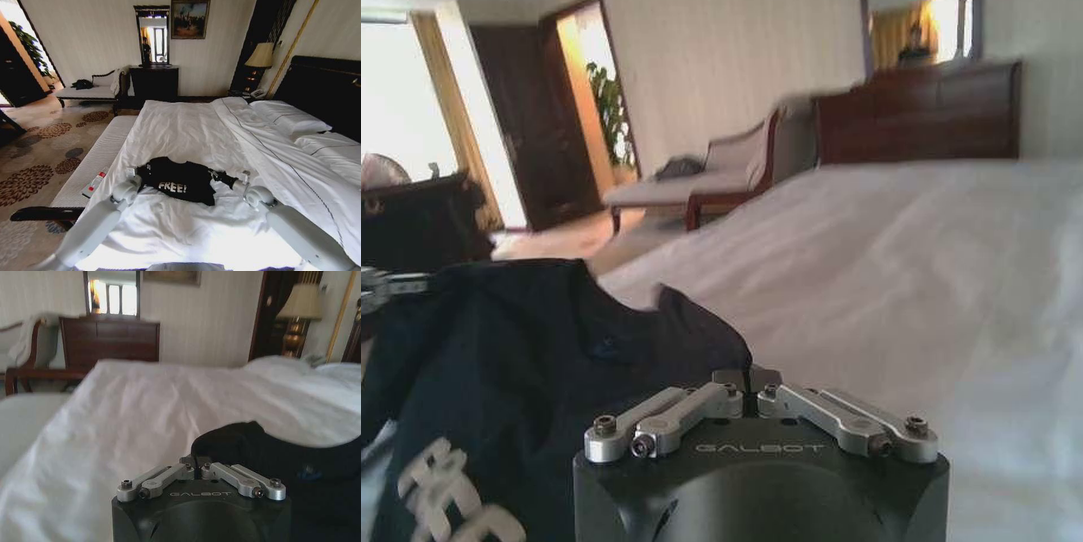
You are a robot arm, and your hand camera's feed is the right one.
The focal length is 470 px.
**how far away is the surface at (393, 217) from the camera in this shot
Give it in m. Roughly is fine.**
Approx. 2.8 m.

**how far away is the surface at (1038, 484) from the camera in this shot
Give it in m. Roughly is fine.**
Approx. 0.3 m.

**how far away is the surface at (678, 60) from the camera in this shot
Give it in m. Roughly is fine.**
Approx. 3.9 m.

